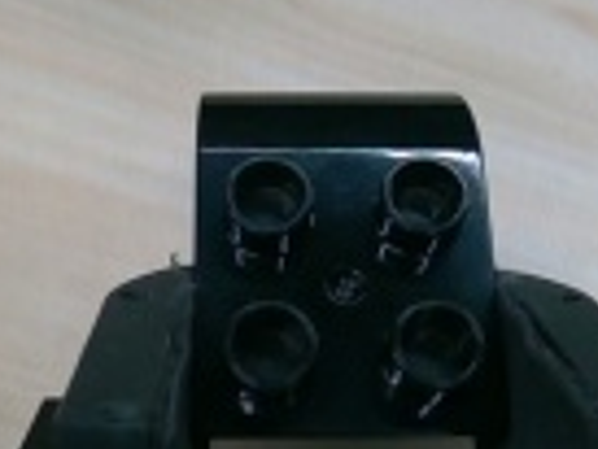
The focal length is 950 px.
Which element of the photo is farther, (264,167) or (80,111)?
(80,111)

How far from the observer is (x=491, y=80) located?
18.3 cm

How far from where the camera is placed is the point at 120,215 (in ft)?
0.542

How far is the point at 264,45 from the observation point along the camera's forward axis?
0.185m

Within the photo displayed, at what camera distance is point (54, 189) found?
167mm

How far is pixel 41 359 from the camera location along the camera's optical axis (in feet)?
0.495

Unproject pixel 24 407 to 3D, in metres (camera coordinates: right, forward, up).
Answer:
(-0.044, 0.147, -0.029)

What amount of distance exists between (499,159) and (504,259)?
21 mm

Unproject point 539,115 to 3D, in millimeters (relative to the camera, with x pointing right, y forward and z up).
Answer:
(44, 179, 20)

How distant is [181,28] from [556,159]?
0.075 meters

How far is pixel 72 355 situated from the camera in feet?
0.498

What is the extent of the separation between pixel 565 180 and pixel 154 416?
0.118 meters

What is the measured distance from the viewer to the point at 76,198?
0.166 meters

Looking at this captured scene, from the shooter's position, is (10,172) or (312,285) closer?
(312,285)

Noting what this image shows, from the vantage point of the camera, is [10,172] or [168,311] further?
[10,172]

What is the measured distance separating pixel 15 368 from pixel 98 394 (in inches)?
3.19

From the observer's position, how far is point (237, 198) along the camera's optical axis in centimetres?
9.8
